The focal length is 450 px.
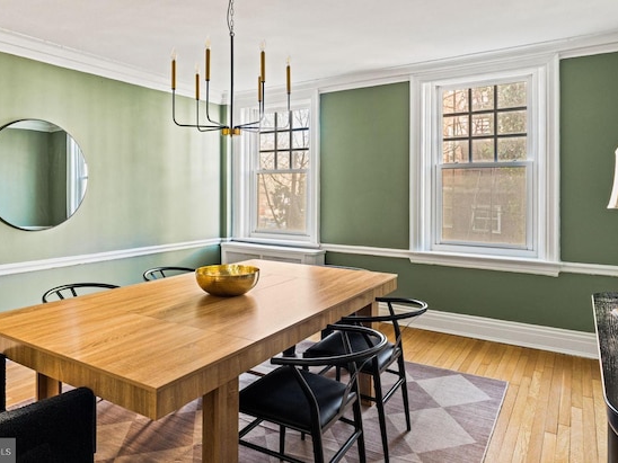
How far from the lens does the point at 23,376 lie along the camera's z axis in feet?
10.2

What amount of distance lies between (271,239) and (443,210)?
196 cm

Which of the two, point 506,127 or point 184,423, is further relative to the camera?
point 506,127

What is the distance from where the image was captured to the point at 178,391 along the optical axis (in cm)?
129

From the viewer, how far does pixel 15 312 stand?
1.95 metres

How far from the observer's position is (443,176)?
4.18 meters

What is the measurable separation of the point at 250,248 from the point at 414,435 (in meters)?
2.97

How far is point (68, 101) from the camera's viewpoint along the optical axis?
373 centimetres

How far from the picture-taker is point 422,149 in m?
4.15

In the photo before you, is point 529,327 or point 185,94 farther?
point 185,94

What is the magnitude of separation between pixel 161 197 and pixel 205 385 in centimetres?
352

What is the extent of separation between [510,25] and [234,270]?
2.55 metres

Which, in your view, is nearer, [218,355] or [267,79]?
[218,355]

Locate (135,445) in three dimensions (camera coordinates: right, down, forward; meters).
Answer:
(-0.87, 1.08, 2.26)

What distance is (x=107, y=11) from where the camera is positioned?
290cm

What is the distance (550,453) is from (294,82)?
3.90 m

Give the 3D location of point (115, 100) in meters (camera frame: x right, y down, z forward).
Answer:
(-1.77, -1.20, 4.10)

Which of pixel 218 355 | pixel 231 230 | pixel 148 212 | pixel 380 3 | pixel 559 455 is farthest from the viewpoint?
pixel 231 230

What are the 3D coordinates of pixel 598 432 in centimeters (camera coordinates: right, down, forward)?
(155, 107, 244)

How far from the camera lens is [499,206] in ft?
12.9

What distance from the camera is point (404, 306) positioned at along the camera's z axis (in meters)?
4.35

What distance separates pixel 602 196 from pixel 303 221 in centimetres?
276

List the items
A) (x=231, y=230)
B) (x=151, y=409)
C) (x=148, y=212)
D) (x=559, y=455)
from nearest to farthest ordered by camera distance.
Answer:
(x=151, y=409)
(x=559, y=455)
(x=148, y=212)
(x=231, y=230)
